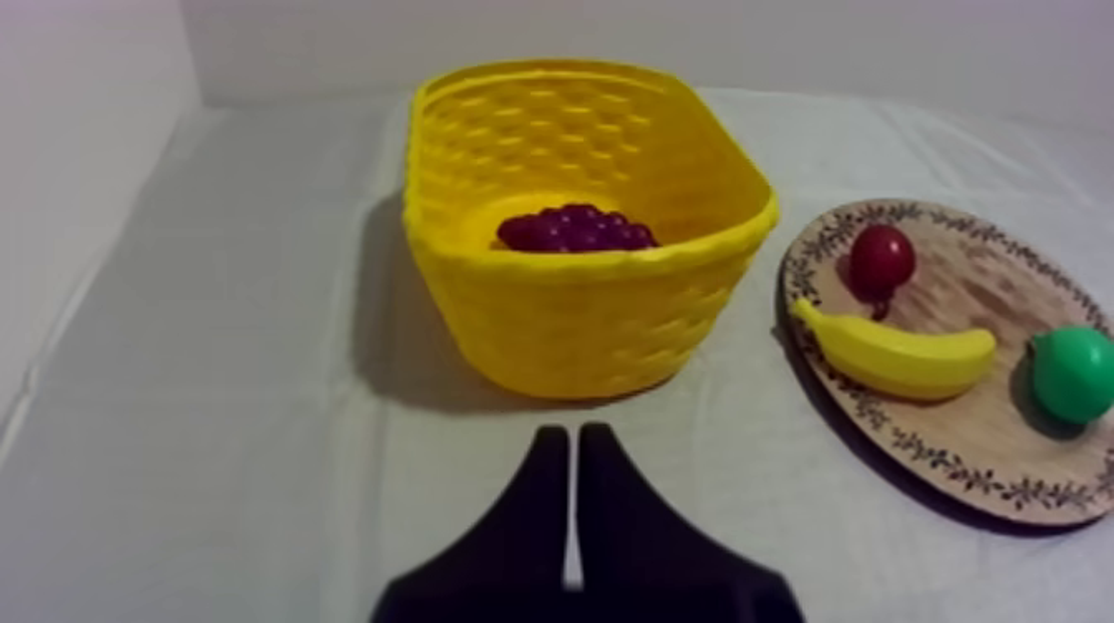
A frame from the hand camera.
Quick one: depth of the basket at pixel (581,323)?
11.9in

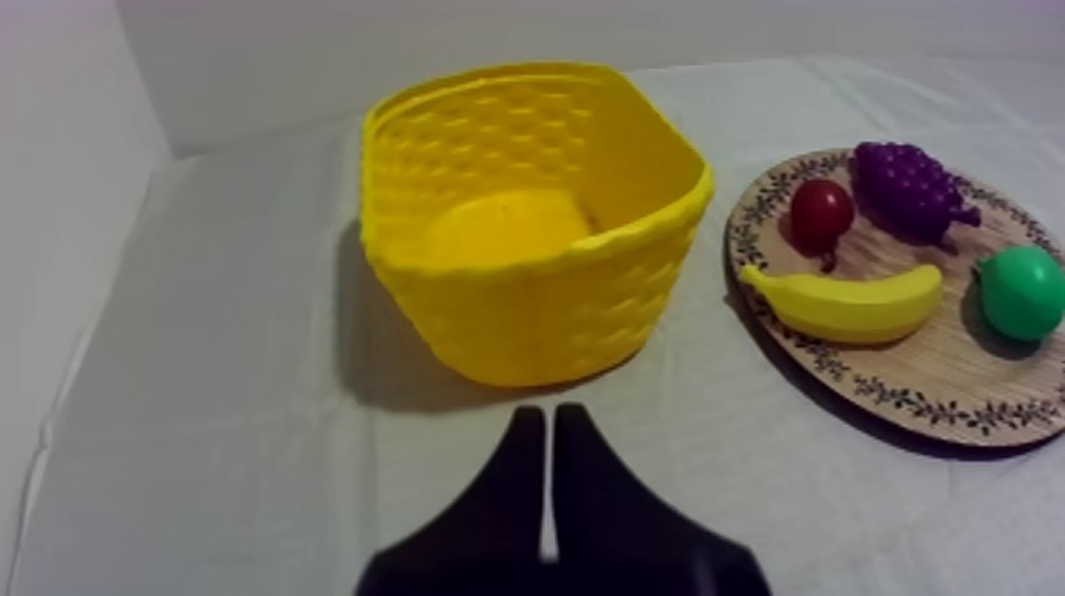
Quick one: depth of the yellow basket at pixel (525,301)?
11.7in

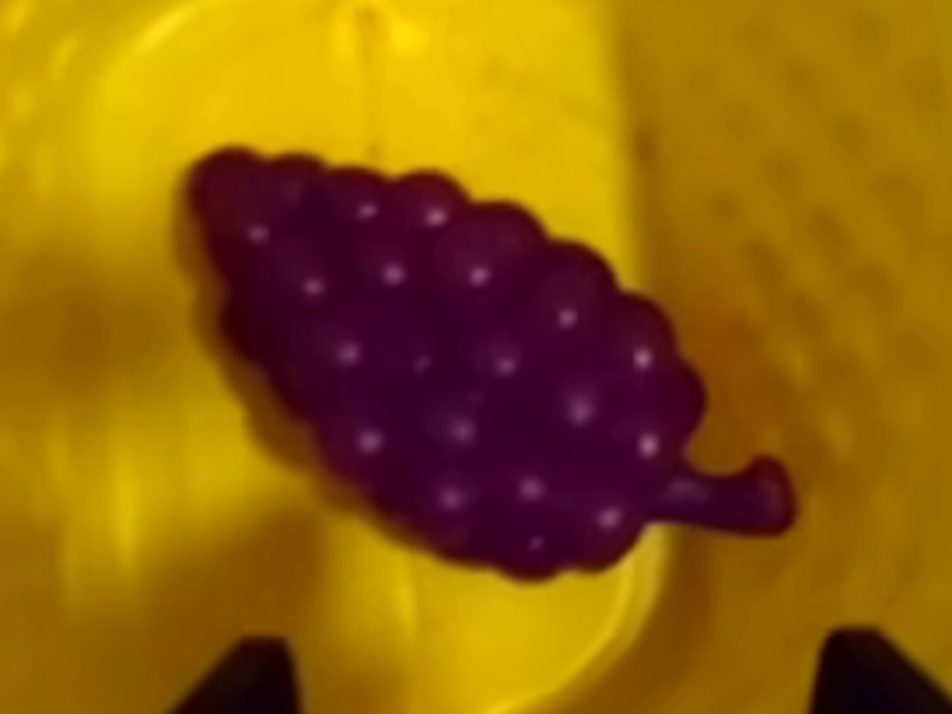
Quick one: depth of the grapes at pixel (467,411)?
9.9in

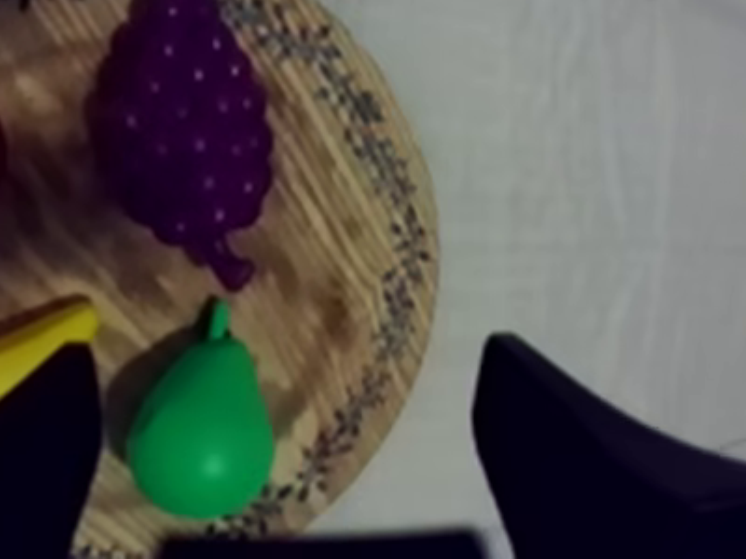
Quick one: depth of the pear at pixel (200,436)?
11.5in

